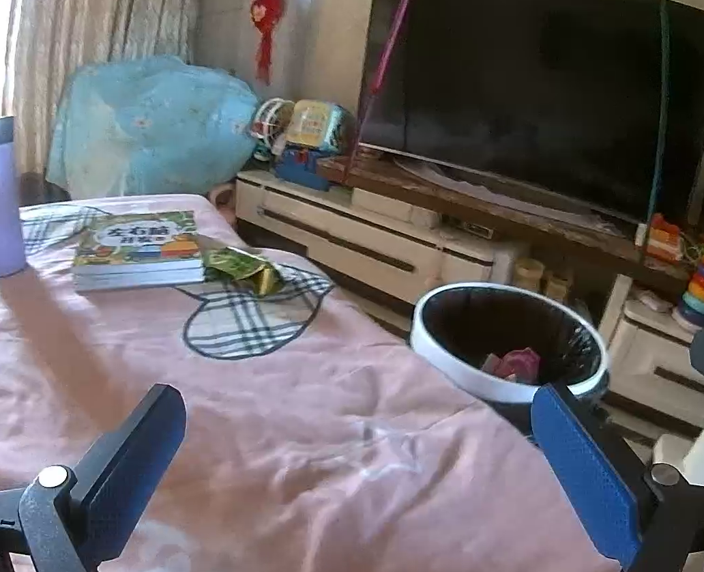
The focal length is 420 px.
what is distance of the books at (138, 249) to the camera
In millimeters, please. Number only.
444
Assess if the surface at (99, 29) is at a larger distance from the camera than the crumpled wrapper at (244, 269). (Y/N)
Y
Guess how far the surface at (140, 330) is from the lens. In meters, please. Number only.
0.350
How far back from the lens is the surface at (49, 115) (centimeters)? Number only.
167.2
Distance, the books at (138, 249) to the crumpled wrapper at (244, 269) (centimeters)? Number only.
13.5
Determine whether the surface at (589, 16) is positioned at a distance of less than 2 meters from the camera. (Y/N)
Y
